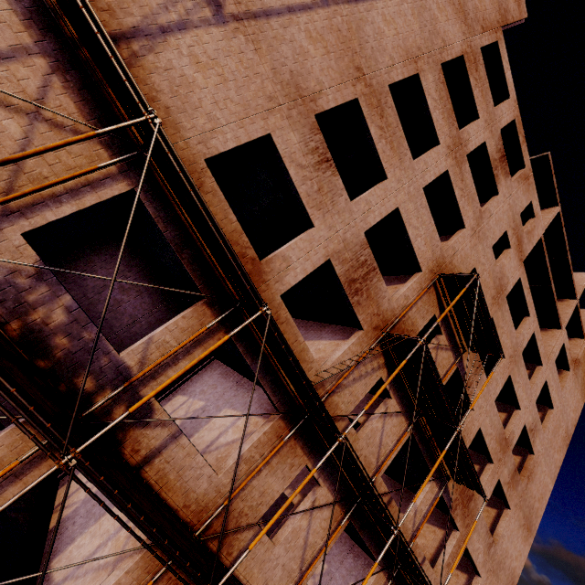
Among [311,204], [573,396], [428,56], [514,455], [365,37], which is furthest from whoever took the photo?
[573,396]

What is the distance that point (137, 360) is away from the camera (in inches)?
255

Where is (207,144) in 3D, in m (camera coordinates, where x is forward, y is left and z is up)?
(7.24, 2.09, 3.66)

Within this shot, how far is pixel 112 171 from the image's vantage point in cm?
617

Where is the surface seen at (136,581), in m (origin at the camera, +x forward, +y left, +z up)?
(6.51, 3.47, -6.44)

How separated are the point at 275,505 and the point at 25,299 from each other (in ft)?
59.2

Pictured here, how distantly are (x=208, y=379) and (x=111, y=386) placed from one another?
772cm

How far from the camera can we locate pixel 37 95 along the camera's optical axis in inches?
217

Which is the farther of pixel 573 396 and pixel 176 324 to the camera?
pixel 573 396

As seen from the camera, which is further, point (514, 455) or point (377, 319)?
point (514, 455)

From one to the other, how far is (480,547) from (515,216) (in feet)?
58.3

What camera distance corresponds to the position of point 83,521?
909 cm

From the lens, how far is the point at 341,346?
10055 millimetres

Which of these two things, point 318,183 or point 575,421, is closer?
point 318,183

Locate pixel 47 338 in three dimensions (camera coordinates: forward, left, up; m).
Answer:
(5.63, 4.72, -0.89)

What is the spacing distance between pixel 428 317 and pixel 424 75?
9938 mm

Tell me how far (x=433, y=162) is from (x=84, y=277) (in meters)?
15.6

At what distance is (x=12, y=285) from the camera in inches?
211

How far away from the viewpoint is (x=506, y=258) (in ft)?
53.1

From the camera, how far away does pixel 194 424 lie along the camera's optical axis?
10906mm

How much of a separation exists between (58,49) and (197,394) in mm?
11684

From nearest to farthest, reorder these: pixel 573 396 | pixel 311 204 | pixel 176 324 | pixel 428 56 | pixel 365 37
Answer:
pixel 176 324
pixel 311 204
pixel 365 37
pixel 428 56
pixel 573 396

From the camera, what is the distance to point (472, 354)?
1428cm
